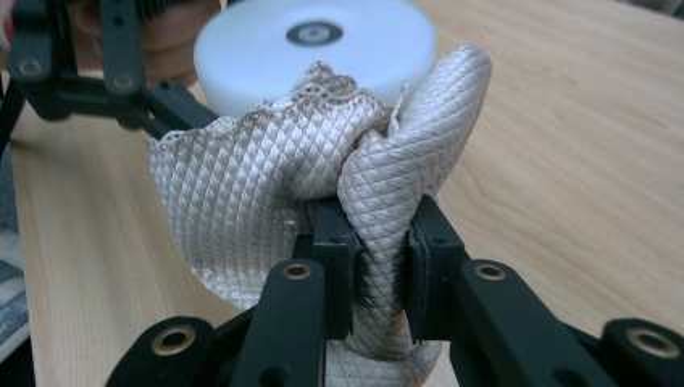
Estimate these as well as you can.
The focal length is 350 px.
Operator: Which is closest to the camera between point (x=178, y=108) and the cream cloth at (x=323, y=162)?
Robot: cream cloth at (x=323, y=162)
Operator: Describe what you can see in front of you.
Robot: My black gripper is holding a bunched, shiny, light-coloured cloth with a diamond quilted pattern above a light wooden table. Behind it is a round white object with a grey and dark circle on top. At the upper left there is another black jointed mechanism with part of a hand near it.
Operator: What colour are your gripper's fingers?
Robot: My gripper's fingers are black.
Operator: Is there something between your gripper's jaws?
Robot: Yes, there is.
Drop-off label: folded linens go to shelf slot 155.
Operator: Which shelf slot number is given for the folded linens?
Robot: Slot 155.
